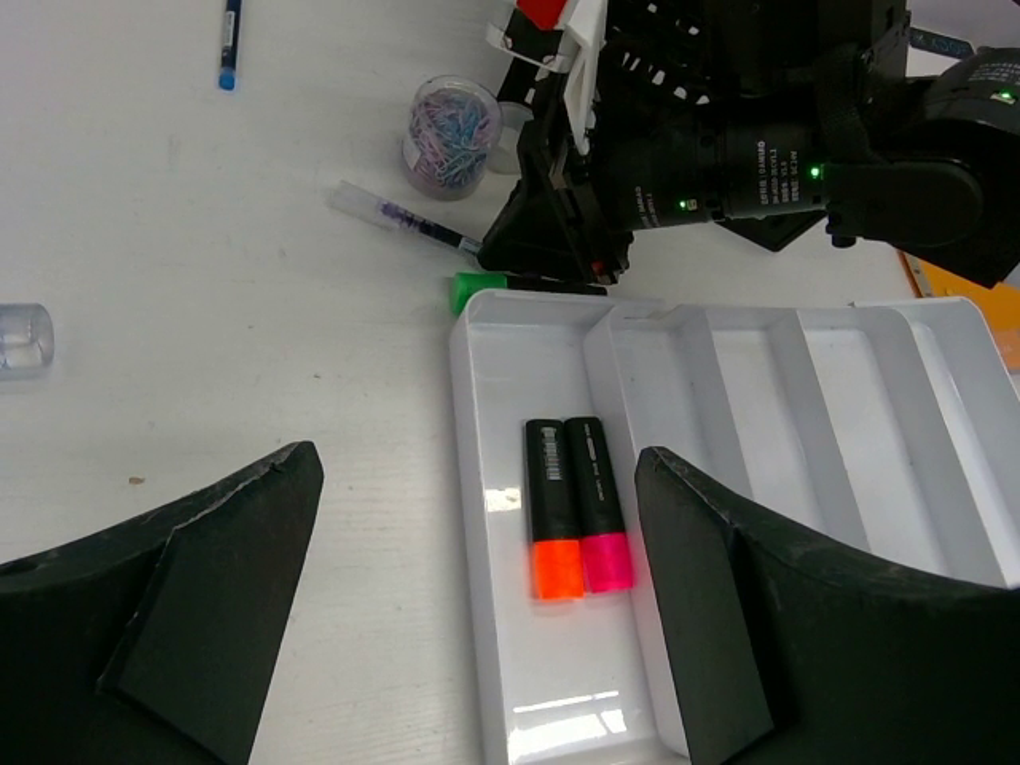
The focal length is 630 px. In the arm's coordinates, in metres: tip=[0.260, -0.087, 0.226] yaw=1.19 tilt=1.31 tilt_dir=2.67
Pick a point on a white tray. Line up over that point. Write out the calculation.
White tray: at (474, 526)
Going straight down, the gripper lands at: (359, 567)
Error right in the picture ≈ 0.058 m
Error up in the picture ≈ 0.022 m
Picture right, in the arm's axes = (cos(yaw), sin(yaw)) = (cos(1.19), sin(1.19)) = (0.372, 0.928)
Picture up, in the arm's axes = (-sin(yaw), cos(yaw)) = (-0.928, 0.372)
Move = error right · picture right + error up · picture up = 0.058 · (0.372, 0.928) + 0.022 · (-0.928, 0.372) = (0.001, 0.062) m
Goal = tip + move = (0.260, -0.087) + (0.001, 0.062) = (0.261, -0.025) m
Length of the move = √(0.001² + 0.062²) = 0.062 m
Already lined up (within 0.02 m)? 0.062 ≥ 0.02, so no
